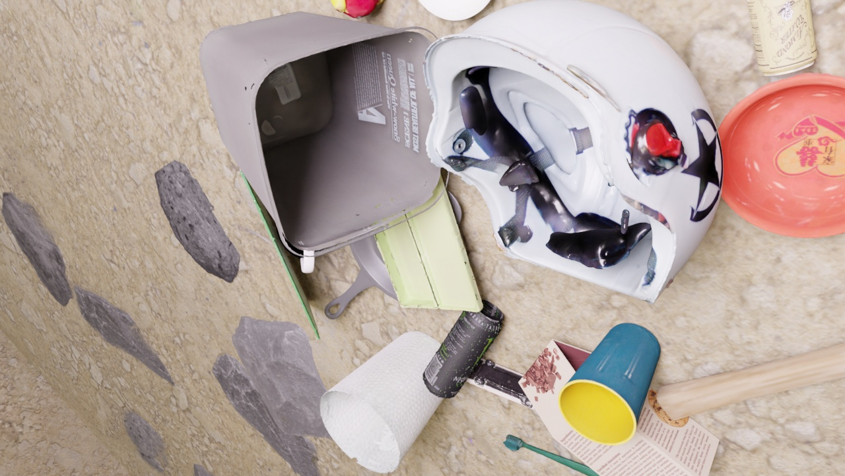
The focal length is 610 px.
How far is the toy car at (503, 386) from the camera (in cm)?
79.9
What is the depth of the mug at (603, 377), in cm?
63.1
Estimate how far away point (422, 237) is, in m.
0.727
